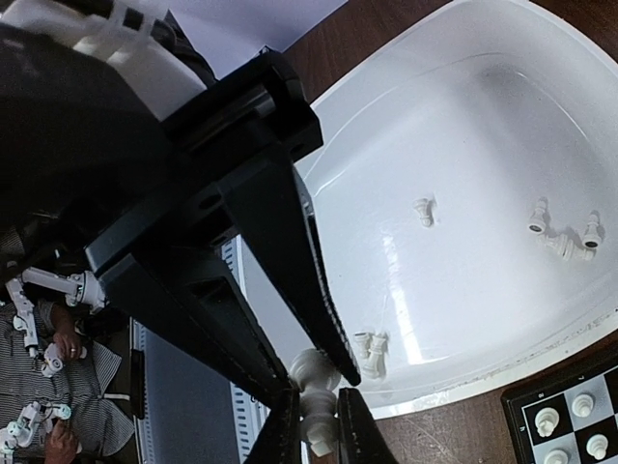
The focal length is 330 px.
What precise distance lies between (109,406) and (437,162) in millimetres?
997

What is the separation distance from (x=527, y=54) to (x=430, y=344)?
10.69 inches

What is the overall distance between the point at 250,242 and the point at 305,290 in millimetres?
21

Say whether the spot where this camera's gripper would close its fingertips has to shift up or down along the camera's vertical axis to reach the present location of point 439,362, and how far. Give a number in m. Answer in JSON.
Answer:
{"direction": "down", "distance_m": 0.054}

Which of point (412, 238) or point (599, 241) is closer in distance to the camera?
point (599, 241)

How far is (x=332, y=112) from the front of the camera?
32.3 cm

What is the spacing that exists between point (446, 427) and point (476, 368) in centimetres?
7.5

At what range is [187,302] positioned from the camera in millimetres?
90

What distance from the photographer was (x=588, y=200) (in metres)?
0.188

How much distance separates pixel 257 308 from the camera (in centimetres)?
30.3

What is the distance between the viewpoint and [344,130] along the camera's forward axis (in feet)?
1.126

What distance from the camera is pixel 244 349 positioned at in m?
0.100

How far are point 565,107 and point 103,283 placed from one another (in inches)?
12.85

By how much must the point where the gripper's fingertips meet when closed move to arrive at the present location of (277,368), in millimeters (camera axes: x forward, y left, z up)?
(18, 15, 5)

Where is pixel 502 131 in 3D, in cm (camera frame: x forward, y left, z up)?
(25.0, -16.8, 8.7)

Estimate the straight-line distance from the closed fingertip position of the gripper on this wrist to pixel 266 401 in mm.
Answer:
19

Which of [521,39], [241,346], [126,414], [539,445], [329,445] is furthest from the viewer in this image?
[126,414]

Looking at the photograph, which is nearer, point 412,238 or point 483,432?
point 483,432

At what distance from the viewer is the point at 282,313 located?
12.40 inches

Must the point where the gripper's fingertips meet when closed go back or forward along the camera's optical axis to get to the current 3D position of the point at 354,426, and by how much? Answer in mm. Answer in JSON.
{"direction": "back", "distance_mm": 24}

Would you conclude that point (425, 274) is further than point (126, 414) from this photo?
No

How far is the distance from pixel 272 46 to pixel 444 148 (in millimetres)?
462

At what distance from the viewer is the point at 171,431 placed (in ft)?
1.606

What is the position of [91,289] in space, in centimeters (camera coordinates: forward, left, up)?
(85.2, 69.6, -18.8)

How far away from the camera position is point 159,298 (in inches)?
3.36

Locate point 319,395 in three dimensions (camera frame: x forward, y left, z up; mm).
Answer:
(84, -1, -47)

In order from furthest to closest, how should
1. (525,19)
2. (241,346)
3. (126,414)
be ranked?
1. (126,414)
2. (525,19)
3. (241,346)
